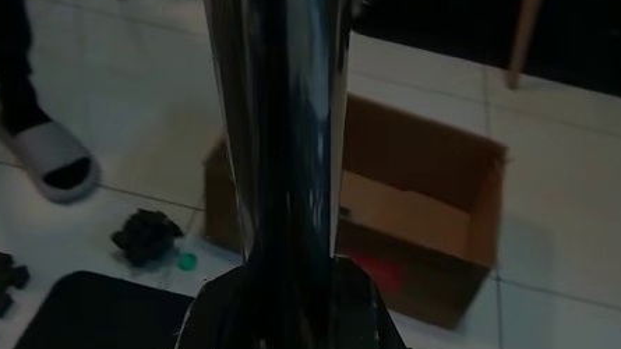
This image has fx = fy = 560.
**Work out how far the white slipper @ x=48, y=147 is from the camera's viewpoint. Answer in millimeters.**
893

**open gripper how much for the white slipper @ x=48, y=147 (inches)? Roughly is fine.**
4

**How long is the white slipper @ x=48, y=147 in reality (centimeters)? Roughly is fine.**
14

